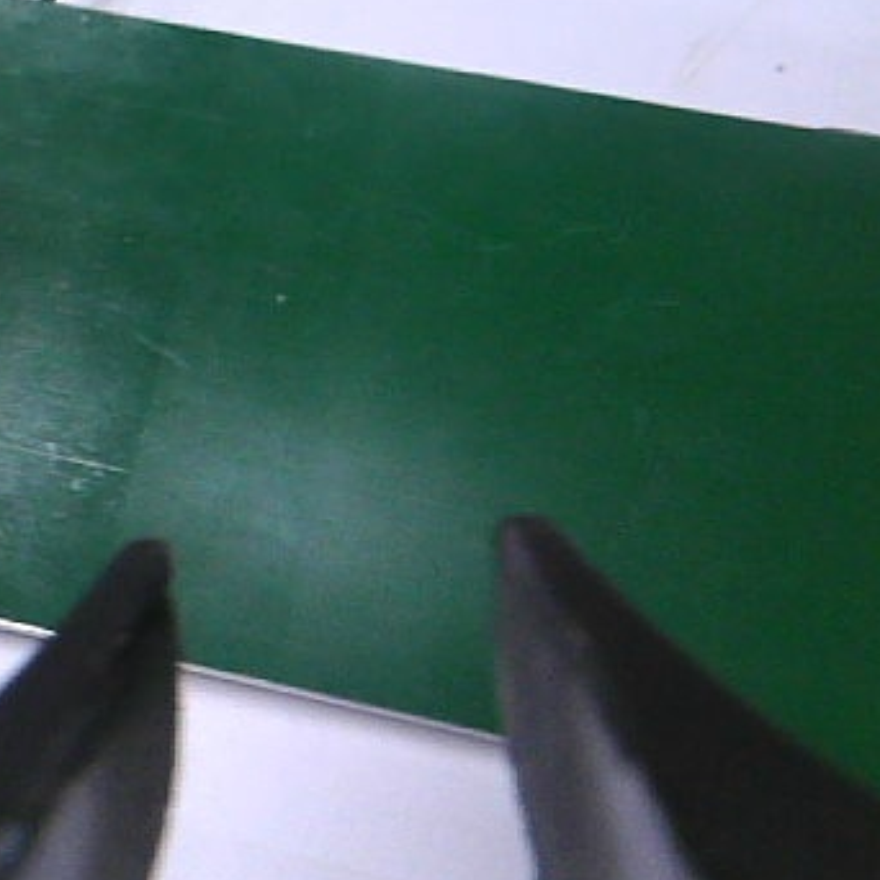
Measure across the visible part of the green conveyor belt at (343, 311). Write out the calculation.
Actual size: about 14.2 cm
Endpoints: (281, 680), (385, 66)
Size in the image = sqrt((385 - 281)^2 + (680 - 66)^2) = 623 px
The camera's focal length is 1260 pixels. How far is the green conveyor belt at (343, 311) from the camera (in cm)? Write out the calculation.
Distance = focal length * actual size / size in the image = 1260 * 14.2 / 623 = 28.7 cm
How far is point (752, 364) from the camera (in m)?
0.278
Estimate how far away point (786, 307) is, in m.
0.282
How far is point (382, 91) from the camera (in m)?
0.302
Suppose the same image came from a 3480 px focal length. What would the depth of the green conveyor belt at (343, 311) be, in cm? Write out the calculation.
Distance = focal length * actual size / size in the image = 3480 * 14.2 / 623 = 79.3 cm
